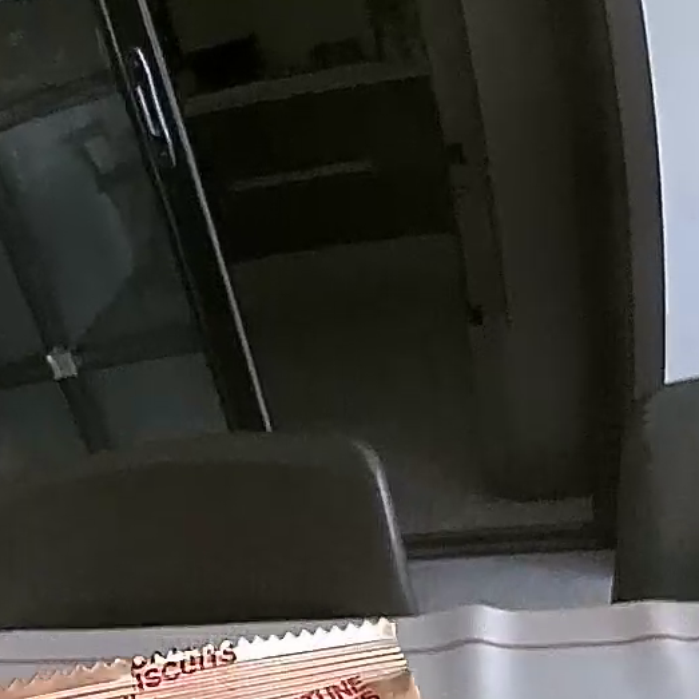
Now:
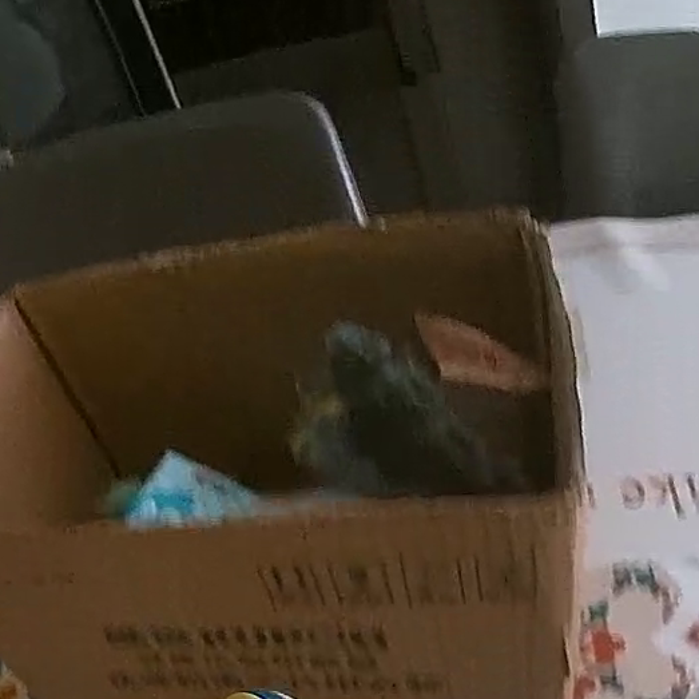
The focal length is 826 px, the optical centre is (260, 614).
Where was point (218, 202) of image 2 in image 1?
[261, 547]
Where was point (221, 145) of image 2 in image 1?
[268, 488]
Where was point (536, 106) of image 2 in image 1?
[597, 352]
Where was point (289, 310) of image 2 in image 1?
out of view
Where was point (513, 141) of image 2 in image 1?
[572, 386]
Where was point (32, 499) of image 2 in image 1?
out of view
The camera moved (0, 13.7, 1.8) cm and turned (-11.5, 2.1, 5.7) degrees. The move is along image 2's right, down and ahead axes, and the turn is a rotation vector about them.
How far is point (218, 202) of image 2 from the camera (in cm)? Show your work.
Match in image 1: (261, 547)
Lens distortion: too large to triangulate
Depth: about 54.5 cm
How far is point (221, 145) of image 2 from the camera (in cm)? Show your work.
Match in image 1: (268, 488)
Lens distortion: too large to triangulate
Depth: about 51.8 cm
